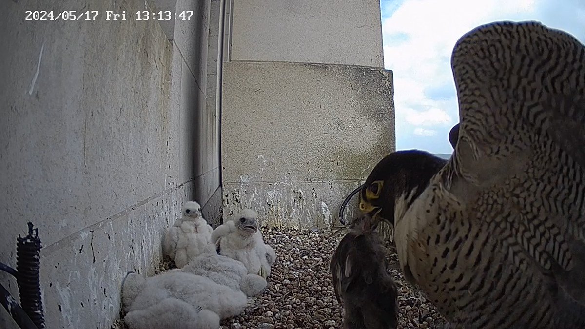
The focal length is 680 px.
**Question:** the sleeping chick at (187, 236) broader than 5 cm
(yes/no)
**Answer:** yes

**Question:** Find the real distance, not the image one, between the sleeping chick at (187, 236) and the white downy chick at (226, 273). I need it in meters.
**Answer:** 0.213 m

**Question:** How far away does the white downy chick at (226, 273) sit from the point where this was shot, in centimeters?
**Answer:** 157.1 cm

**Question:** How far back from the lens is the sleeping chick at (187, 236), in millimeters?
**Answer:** 1737 mm

